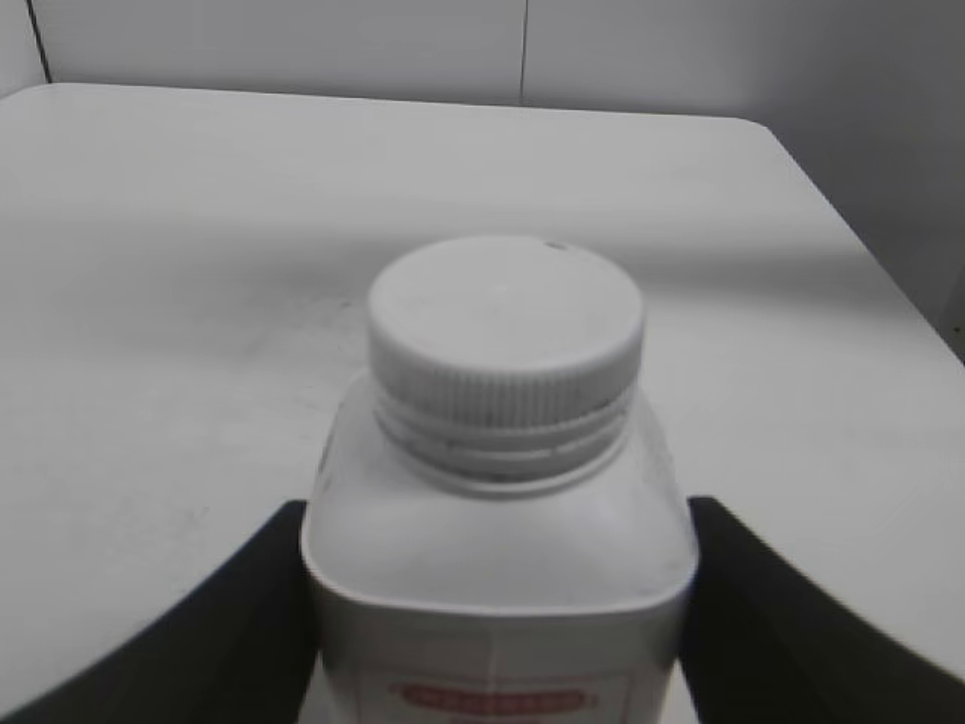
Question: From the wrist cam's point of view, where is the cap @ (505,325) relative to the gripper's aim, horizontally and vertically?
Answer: Right: 0.0 inches and up: 1.7 inches

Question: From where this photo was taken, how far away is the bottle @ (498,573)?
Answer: About 3.7 inches

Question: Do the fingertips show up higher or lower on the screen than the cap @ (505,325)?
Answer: Lower

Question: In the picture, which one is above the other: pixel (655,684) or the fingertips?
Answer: The fingertips

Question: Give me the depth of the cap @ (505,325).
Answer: About 3.7 inches

